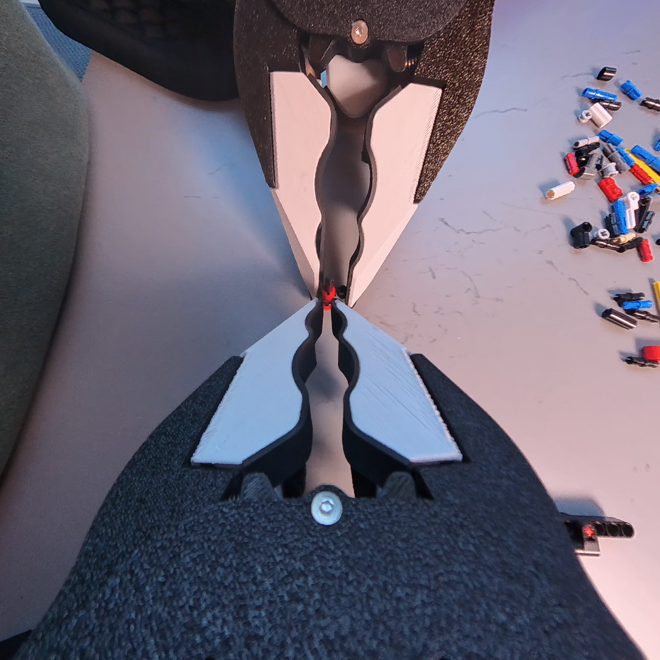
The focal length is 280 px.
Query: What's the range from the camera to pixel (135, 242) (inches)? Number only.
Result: 7.0
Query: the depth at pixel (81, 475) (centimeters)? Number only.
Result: 15.1
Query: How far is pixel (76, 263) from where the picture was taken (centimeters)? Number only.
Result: 17.4
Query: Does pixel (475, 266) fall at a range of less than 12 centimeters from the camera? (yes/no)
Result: no
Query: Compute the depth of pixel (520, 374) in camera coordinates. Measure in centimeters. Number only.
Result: 16.9
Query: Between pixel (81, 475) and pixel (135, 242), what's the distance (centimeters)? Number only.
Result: 13.9
